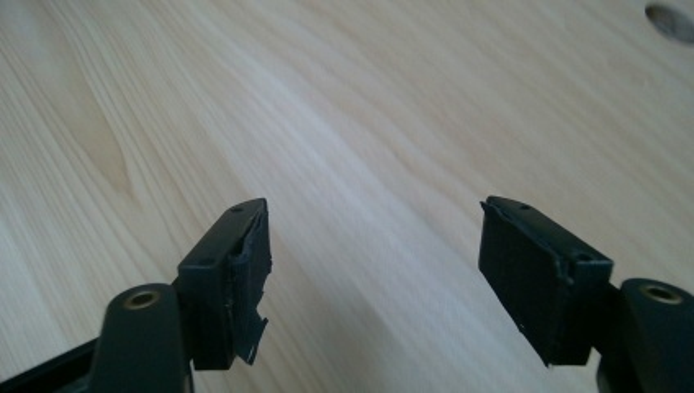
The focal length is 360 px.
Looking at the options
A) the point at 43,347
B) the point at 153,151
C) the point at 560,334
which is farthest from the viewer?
the point at 153,151

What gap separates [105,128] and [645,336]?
184 millimetres

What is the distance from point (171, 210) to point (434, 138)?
128 mm

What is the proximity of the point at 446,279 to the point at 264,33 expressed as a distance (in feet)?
0.52

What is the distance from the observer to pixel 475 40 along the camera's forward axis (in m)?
0.23

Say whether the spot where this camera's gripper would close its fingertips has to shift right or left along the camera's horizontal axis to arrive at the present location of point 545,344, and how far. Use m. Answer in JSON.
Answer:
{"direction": "right", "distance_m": 0.032}

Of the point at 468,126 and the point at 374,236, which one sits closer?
the point at 374,236

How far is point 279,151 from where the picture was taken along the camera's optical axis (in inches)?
6.39

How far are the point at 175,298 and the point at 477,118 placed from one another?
179 millimetres

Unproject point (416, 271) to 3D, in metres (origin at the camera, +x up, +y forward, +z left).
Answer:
(-0.031, 0.149, -0.029)

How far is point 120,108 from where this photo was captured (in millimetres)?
157

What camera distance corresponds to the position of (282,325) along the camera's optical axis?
0.13m

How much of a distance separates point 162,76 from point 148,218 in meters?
0.07

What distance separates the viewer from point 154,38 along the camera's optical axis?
17.8 cm

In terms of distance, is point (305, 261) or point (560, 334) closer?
point (560, 334)

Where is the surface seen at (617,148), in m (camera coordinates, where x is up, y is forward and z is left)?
(0.028, 0.206, -0.159)

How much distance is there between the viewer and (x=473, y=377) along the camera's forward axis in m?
0.13

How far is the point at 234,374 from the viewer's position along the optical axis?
0.394ft

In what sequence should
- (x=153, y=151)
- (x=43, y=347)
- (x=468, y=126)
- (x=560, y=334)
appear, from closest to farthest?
1. (x=560, y=334)
2. (x=43, y=347)
3. (x=153, y=151)
4. (x=468, y=126)

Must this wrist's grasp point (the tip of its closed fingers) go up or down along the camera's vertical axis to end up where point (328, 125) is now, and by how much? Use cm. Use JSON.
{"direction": "up", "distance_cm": 4.1}

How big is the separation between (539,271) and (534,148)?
5.59 inches

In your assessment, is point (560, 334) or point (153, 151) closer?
point (560, 334)

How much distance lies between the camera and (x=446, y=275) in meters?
0.15

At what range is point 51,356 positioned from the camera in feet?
0.37

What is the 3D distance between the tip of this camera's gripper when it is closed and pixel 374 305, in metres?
0.04

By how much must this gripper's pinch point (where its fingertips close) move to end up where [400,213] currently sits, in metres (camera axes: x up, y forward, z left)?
(-0.001, 0.047, -0.015)

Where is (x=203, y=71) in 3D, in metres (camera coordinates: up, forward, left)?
(0.062, 0.175, 0.070)
